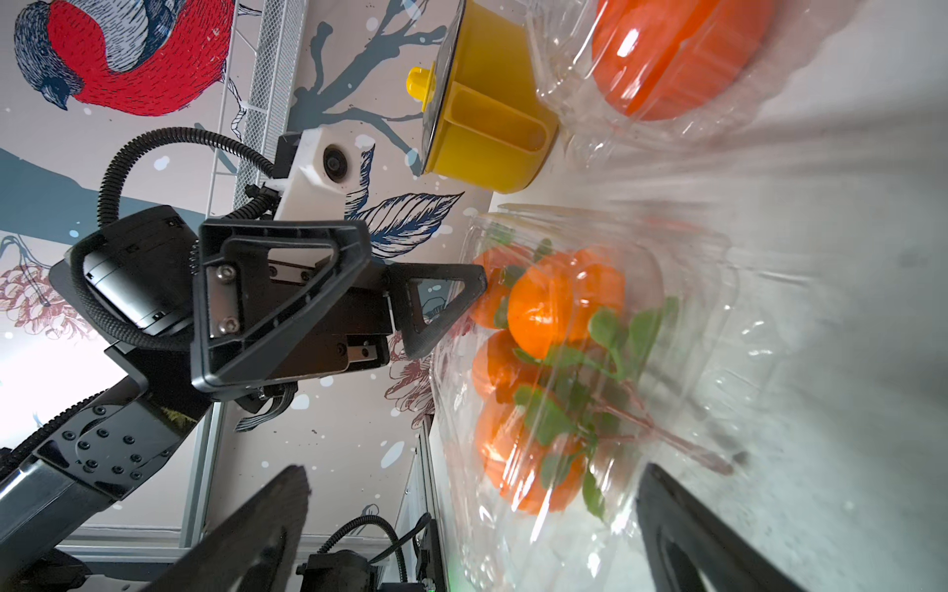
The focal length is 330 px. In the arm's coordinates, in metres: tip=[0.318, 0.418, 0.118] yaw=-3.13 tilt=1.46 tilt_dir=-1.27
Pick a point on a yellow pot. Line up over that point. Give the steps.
Yellow pot: at (489, 124)
Where the gripper would land: (740, 523)
Offset right in the image ≈ 0.004 m
Offset up in the image ≈ 0.268 m
Image right, in the arm's axes = (cos(yaw), sin(yaw)) = (cos(-3.13), sin(-3.13)) = (-1.000, -0.012)
Image up, in the arm's axes = (-sin(yaw), cos(yaw)) = (0.012, -1.000)
Move = offset right × image right + offset up × image up = 0.004 × (-1.000, -0.012) + 0.268 × (0.012, -1.000) = (-0.001, -0.268) m
Target = tip + move = (0.318, 0.418) + (-0.001, -0.268) = (0.317, 0.150) m
Length of the move = √((-0.001)² + (-0.268)²) = 0.268 m
Lined up to begin with (within 0.02 m)? 0.268 ≥ 0.02, so no
